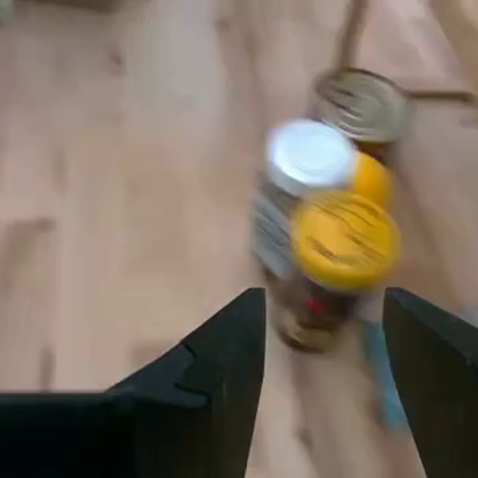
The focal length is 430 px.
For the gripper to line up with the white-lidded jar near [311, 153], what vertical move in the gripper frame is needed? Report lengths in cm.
1.9cm up
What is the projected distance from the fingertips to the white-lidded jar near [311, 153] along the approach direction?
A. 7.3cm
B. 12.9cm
B. 12.9cm
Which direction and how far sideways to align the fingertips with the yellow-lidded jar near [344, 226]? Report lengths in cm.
1.6cm to the right
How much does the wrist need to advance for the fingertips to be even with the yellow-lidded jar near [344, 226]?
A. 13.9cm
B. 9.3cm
B. 9.3cm
